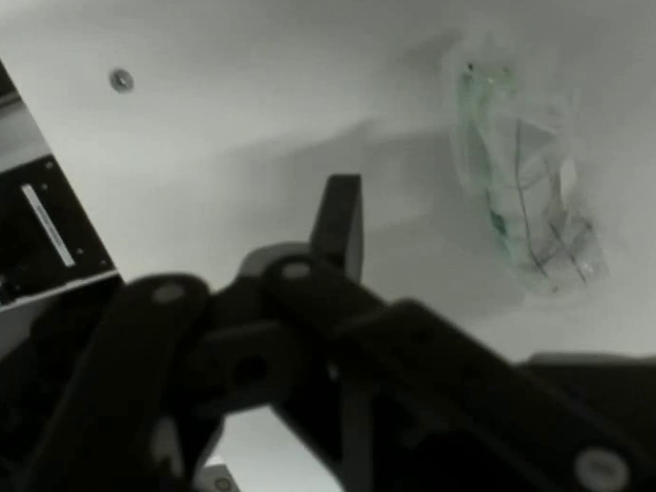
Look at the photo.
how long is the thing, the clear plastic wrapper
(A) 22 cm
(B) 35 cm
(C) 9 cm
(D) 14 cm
C
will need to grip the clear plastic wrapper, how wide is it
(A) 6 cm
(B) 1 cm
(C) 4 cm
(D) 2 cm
C
